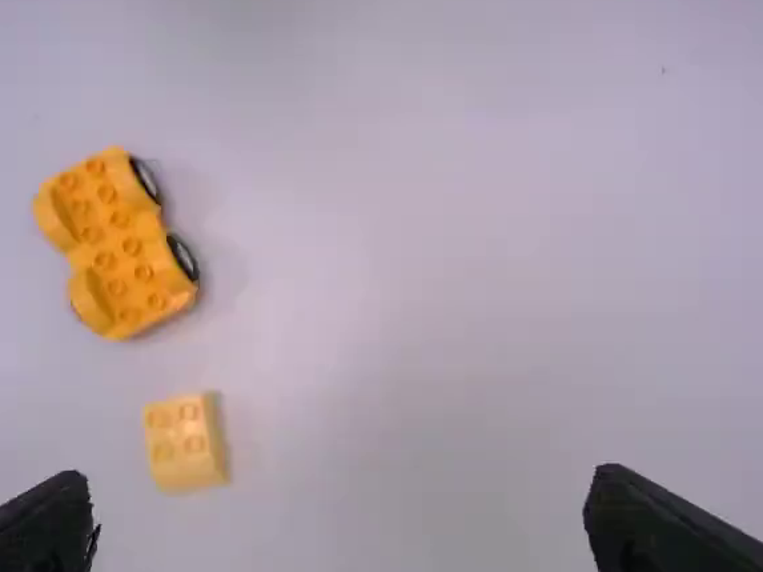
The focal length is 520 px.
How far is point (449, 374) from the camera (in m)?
0.270
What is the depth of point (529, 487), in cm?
26.0
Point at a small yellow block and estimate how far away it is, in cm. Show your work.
Pixel: (187, 459)
Endpoints: (176, 397), (192, 489)
Size in pixels = √((192 − 176)² + (489 − 397)²) = 93 px
Actual size ≈ 4.6 cm
Distance = focal length × actual size ÷ size in pixels = 520 × 4.6 ÷ 93 = 25.7 cm
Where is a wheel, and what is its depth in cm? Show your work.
Pixel: (179, 247)
Endpoints: (169, 235), (199, 279)
Size in pixels = √((199 − 169)² + (279 − 235)²) = 53 px
Actual size ≈ 2.7 cm
Distance = focal length × actual size ÷ size in pixels = 520 × 2.7 ÷ 53 = 26.5 cm
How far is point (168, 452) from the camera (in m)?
0.252
